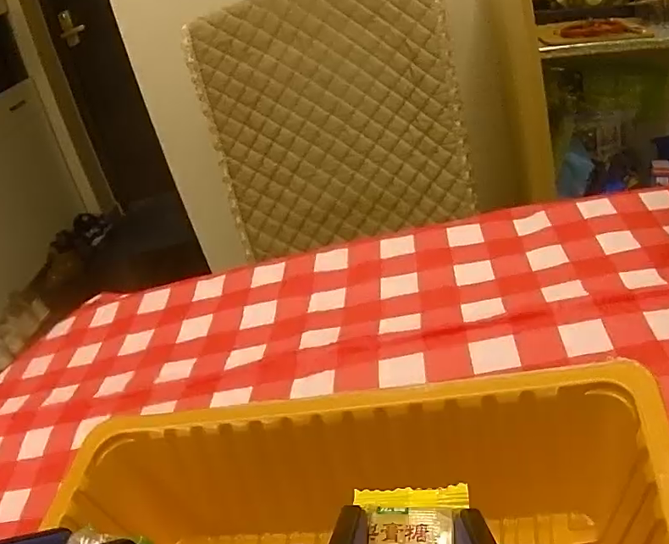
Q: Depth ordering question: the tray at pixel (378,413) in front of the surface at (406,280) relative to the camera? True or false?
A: True.
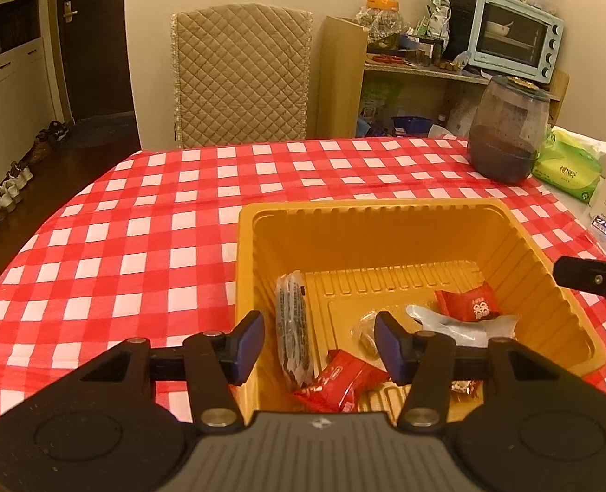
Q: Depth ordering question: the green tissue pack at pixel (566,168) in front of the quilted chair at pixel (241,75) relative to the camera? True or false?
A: True.
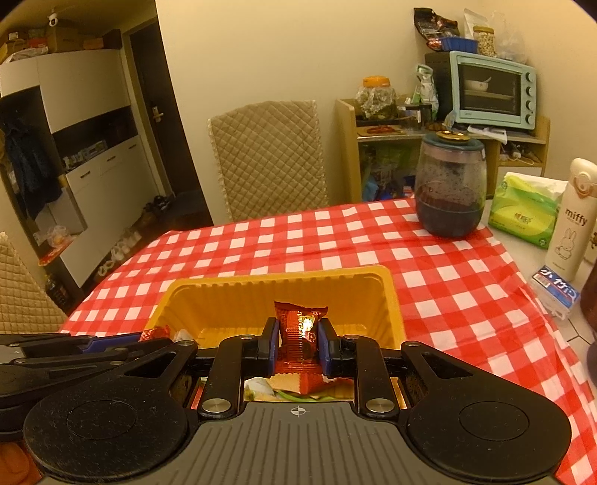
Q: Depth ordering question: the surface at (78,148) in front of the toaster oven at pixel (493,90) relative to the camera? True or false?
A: False.
